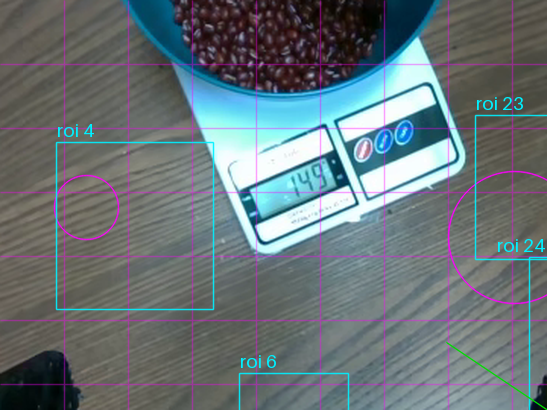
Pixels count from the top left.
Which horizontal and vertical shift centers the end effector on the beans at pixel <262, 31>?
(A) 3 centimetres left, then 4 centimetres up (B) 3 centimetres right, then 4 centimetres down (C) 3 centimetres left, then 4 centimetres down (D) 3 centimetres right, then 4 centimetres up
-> (A)
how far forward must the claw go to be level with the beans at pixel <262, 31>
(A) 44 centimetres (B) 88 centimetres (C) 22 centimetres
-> (C)
